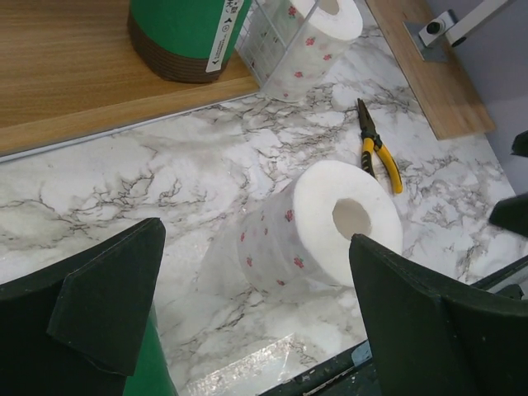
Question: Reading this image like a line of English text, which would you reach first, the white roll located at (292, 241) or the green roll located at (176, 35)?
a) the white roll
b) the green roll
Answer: b)

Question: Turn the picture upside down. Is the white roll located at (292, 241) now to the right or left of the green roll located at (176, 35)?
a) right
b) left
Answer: b)

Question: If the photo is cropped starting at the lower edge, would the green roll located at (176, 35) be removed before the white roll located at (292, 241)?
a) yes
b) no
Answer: b)

